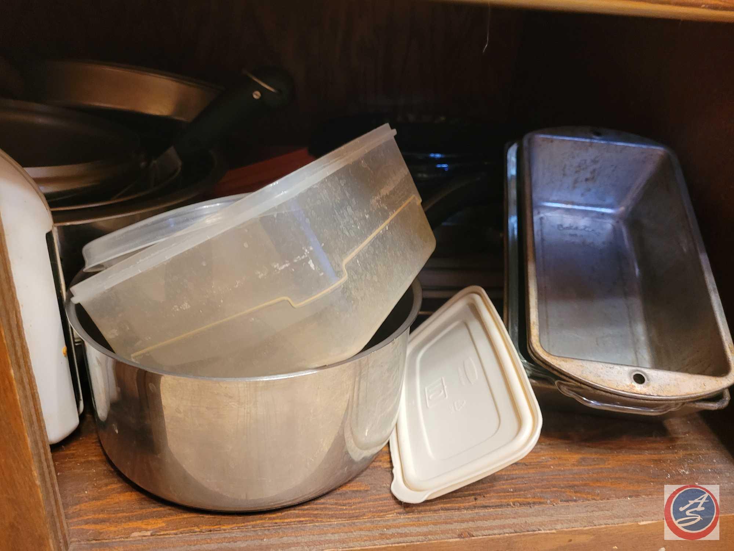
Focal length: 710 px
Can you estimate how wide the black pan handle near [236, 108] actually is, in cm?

2.9

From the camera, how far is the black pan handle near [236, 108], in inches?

22.2

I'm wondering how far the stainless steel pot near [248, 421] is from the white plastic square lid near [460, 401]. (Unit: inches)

6.6

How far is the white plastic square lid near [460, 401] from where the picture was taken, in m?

0.518

